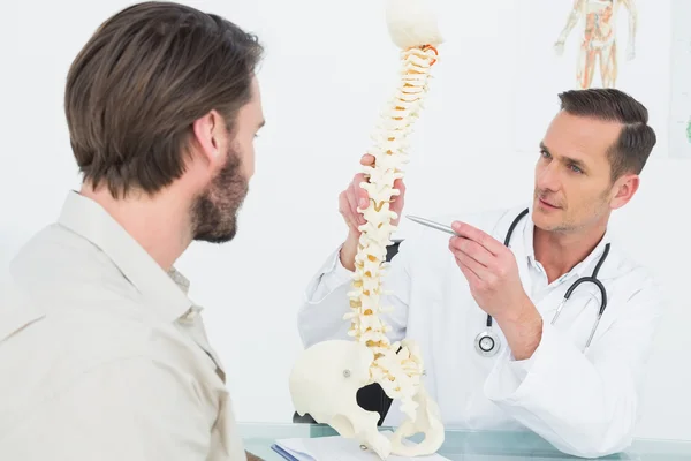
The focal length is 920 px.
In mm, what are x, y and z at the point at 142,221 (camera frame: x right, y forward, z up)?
(-263, 1184, 11)

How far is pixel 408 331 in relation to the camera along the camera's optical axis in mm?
2217

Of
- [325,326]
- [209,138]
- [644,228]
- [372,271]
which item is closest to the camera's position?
[209,138]

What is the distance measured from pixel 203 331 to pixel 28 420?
1.18ft

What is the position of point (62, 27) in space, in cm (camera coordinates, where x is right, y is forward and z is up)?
(-101, 328, 73)

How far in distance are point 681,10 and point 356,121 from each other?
46.4 inches

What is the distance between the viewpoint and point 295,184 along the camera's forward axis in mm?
3246

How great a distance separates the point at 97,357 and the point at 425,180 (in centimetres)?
234

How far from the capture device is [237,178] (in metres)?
1.27

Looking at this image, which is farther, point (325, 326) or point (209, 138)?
point (325, 326)

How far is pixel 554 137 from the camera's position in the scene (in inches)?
83.1

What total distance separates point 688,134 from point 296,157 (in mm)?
1364

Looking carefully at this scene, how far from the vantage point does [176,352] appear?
3.43 ft

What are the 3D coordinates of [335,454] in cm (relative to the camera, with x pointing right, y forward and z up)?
(-2, 154, -38)

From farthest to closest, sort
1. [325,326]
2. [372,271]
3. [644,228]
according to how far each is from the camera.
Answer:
[644,228] → [325,326] → [372,271]

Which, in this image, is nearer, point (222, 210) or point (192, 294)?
point (222, 210)

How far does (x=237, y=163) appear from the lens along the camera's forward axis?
4.14 ft

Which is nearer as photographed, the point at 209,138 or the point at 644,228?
the point at 209,138

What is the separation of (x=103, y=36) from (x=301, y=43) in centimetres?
212

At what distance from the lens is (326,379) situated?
153 centimetres

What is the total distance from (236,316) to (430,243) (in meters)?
1.22

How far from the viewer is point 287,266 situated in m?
3.28

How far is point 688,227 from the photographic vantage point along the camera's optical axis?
316 cm
